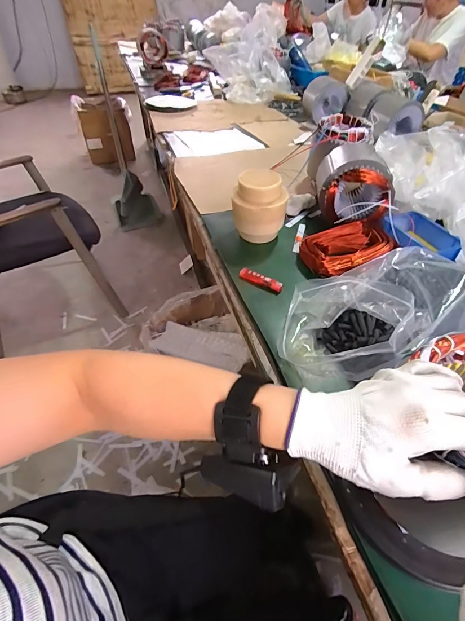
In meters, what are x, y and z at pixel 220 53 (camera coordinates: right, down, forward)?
(-0.059, -1.429, 1.797)

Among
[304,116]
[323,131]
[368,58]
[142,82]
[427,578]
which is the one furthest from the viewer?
[142,82]

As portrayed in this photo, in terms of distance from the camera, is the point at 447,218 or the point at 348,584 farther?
the point at 348,584

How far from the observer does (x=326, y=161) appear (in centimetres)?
77.2

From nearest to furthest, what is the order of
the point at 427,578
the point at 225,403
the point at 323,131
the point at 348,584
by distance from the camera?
the point at 225,403 < the point at 427,578 < the point at 323,131 < the point at 348,584

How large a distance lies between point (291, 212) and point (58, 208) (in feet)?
2.926

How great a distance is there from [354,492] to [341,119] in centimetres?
92.4

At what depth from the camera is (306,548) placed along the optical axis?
0.986 meters

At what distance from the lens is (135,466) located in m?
1.175

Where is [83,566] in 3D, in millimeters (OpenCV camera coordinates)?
(-167, 288, 398)

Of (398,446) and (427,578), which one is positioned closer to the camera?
(398,446)

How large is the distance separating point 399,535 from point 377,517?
24 mm

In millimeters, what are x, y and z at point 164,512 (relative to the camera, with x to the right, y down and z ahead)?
(-101, 308, 528)

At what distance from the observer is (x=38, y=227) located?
1227 mm

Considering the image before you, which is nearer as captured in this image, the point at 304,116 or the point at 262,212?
the point at 262,212

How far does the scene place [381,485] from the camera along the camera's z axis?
8.35 inches

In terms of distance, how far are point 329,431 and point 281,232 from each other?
1.885ft

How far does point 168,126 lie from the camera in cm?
135.2

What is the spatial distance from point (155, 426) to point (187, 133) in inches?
51.48

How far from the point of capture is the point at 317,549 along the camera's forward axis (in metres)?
0.981

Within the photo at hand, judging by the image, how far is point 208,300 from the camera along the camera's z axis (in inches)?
53.95

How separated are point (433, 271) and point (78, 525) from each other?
0.634 meters

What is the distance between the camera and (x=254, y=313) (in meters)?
0.604
